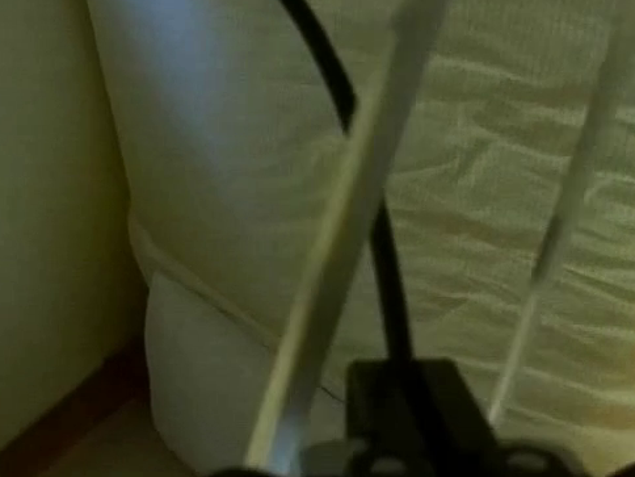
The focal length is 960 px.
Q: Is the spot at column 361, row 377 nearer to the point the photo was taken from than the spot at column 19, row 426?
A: yes
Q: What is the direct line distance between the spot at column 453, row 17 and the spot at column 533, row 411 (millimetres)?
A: approximately 519 millimetres
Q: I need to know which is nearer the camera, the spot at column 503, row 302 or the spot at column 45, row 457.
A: the spot at column 503, row 302
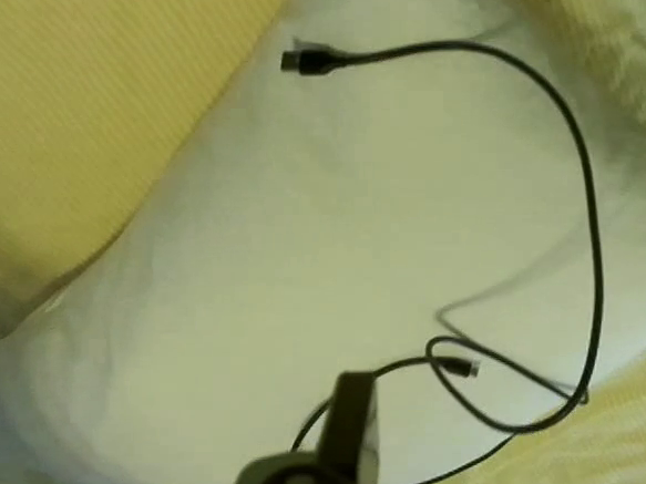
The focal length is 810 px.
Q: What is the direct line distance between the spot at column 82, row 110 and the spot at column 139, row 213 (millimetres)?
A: approximately 107 millimetres
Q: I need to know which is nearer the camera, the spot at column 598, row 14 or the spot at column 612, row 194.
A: the spot at column 612, row 194
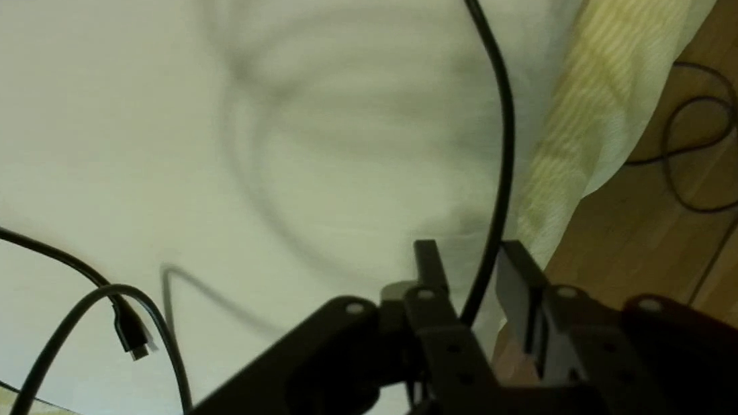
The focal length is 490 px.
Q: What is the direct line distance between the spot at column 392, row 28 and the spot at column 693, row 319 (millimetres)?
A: approximately 158 millimetres
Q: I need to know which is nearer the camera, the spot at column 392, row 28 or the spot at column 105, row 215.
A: the spot at column 392, row 28
